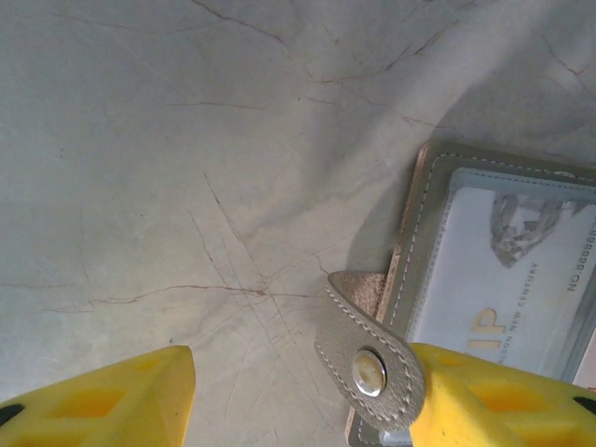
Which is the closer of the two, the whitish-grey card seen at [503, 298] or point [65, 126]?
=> It looks like point [65, 126] is nearer.
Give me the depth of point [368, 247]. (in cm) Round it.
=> The depth is 11 centimeters.
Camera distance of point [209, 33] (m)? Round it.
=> I'd estimate 0.09 meters.
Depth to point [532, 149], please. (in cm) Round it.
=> Depth: 11 centimeters.
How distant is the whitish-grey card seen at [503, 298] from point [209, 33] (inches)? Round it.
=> Around 4 inches.
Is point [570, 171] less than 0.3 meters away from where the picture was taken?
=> Yes.
